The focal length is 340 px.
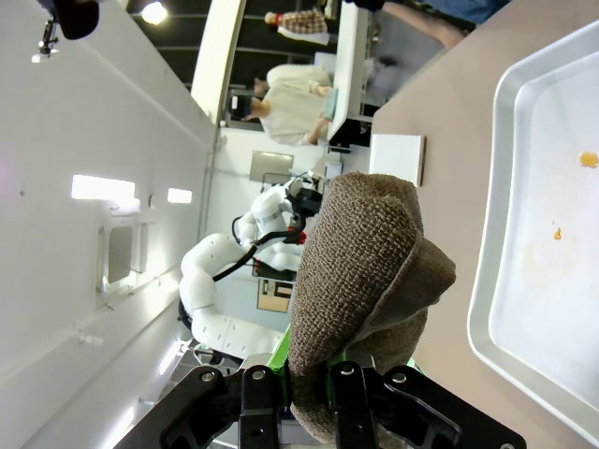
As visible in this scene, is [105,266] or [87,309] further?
[105,266]

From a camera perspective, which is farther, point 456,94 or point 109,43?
point 109,43

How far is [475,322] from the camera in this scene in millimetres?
377

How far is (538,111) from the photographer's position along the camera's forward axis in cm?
31.2

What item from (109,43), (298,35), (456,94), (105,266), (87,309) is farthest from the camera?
(298,35)

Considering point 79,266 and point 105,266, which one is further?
point 105,266

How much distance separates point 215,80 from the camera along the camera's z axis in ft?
18.178

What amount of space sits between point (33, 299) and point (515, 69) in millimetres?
2412

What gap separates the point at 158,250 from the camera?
3940 mm

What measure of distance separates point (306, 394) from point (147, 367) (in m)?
4.371

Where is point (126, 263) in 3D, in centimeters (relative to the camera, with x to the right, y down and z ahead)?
(-169.9, 31.4, 307.2)

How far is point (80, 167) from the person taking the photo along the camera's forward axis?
208.2 cm

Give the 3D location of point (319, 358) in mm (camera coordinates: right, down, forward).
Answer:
(7, 43, 111)

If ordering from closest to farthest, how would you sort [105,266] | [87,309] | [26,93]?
[26,93]
[87,309]
[105,266]

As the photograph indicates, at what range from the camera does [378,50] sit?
3.753m

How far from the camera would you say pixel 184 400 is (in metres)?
0.089

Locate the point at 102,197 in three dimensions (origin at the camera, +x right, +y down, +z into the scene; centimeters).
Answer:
(-162.0, -27.7, 249.0)

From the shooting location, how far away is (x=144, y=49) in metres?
2.660

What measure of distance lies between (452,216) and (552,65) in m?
0.302

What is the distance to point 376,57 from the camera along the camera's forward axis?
3.816 m

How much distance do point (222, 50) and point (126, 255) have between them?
4.280 m

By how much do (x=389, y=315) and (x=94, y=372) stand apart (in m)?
3.134

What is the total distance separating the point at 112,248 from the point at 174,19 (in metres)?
4.954
